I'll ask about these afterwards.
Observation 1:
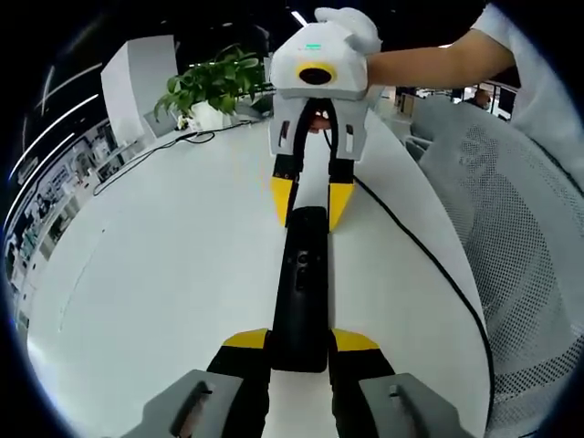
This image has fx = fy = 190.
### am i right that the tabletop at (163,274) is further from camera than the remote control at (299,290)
yes

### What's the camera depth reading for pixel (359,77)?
That's 113 mm.

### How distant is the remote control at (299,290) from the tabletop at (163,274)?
~158 mm

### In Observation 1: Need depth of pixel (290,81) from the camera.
About 123 mm.

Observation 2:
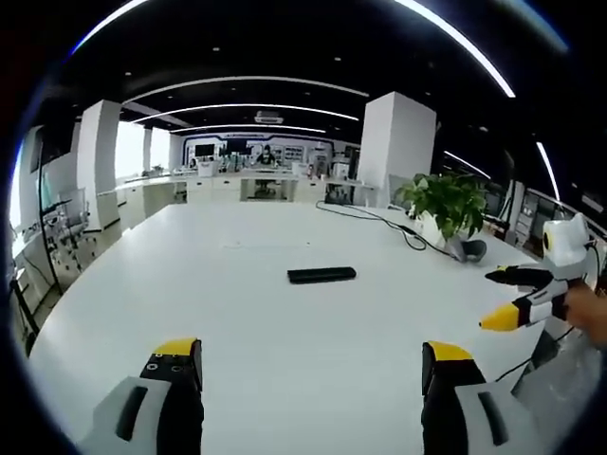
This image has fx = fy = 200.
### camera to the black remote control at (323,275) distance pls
Roughly 424 mm from the viewpoint.

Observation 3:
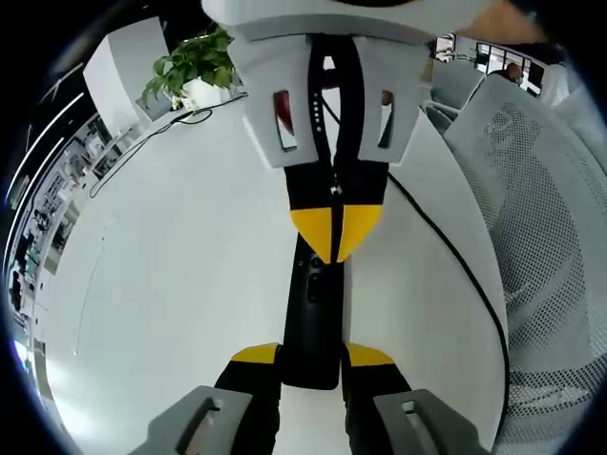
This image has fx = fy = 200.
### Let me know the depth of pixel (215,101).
Approximately 530 mm.

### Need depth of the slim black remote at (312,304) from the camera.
It's about 137 mm away.

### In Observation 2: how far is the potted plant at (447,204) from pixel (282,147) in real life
Roughly 5024 mm.

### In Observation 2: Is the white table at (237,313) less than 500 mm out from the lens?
yes

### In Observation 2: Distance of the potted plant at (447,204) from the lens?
Looks like 597 mm.

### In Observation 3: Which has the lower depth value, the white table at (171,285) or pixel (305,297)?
Closer: pixel (305,297)

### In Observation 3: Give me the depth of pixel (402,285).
140 mm, roughly.

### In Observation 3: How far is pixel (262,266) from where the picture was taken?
Roughly 170 mm from the viewpoint.

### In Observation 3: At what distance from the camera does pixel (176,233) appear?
It's roughly 211 mm from the lens.

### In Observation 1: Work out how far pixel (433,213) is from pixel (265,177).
Approximately 247 mm.

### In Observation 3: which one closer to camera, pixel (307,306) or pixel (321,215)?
Going with pixel (321,215).

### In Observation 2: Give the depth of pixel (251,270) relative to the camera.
Estimated at 421 mm.

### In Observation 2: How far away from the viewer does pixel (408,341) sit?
269 mm.

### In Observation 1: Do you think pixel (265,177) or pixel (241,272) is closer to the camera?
It looks like pixel (241,272) is nearer.

